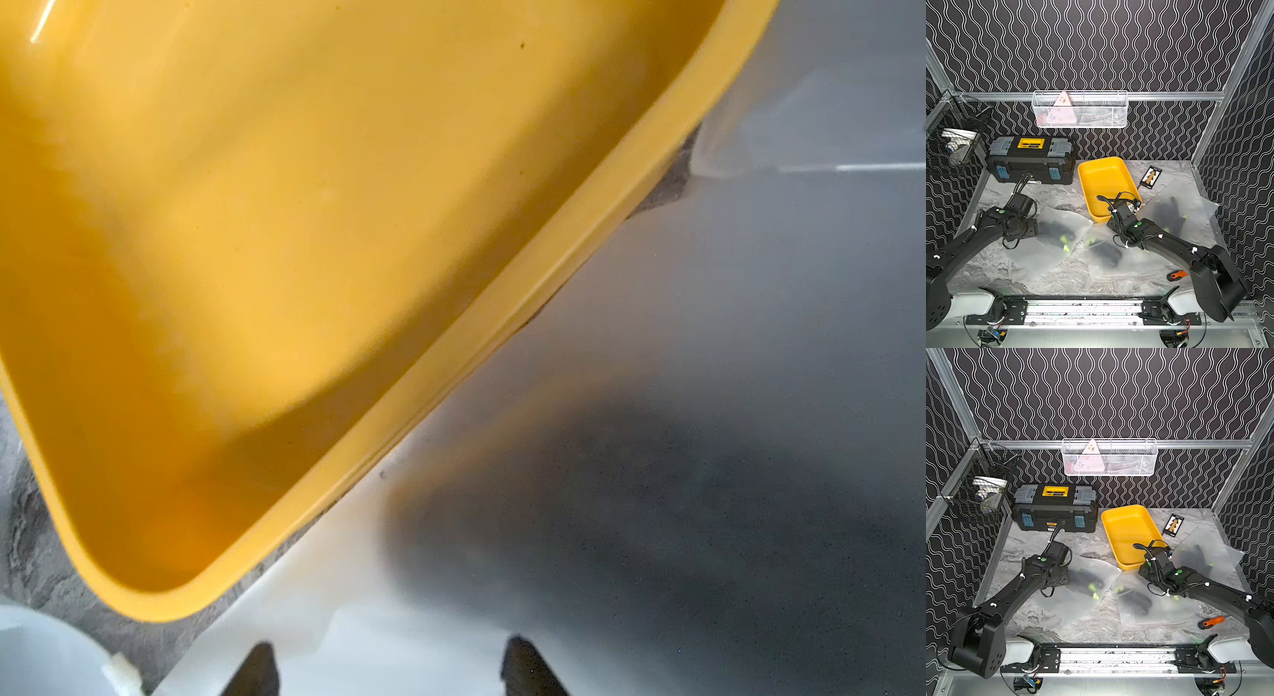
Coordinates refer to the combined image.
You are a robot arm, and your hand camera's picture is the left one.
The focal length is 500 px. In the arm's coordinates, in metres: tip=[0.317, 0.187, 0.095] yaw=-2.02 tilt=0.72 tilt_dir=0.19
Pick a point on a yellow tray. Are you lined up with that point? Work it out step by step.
Yellow tray: at (244, 255)
Going straight down, the gripper lands at: (519, 566)
Gap right in the picture ≈ -0.116 m
Gap up in the picture ≈ 0.114 m
Picture right, in the arm's axes = (cos(yaw), sin(yaw)) = (cos(-2.02), sin(-2.02)) = (-0.434, -0.901)
Picture up, in the arm's axes = (-sin(yaw), cos(yaw)) = (0.901, -0.434)
Move = gap right × picture right + gap up × picture up = -0.116 × (-0.434, -0.901) + 0.114 × (0.901, -0.434) = (0.153, 0.055) m
New position = tip + move = (0.317, 0.187) + (0.153, 0.055) = (0.470, 0.242) m
Distance to move = √(0.153² + 0.055²) = 0.163 m
Lined up (within 0.02 m)? 0.163 ≥ 0.02, so no
